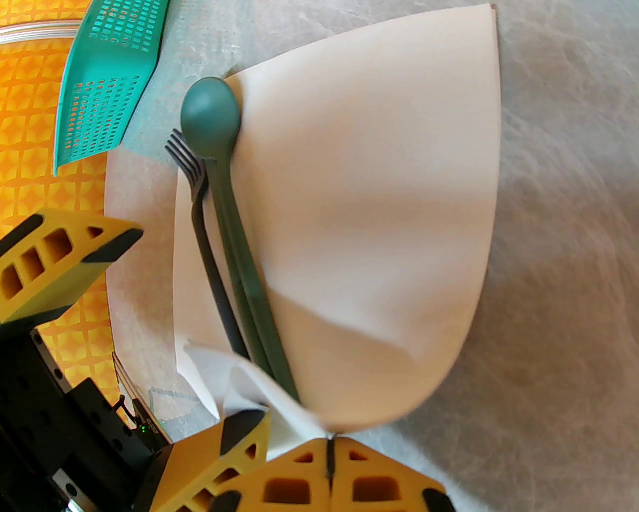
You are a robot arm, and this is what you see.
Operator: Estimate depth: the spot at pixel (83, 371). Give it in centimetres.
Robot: 54.0 centimeters.
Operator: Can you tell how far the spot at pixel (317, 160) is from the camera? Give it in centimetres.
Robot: Close to 11.1 centimeters.
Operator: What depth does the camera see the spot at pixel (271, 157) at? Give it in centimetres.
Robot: It's roughly 12.9 centimeters from the lens.
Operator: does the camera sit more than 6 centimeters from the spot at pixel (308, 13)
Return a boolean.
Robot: True
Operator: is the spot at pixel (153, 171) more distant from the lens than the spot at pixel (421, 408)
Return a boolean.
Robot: True
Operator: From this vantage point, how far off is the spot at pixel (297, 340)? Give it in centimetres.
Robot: Maybe 12.7 centimeters.
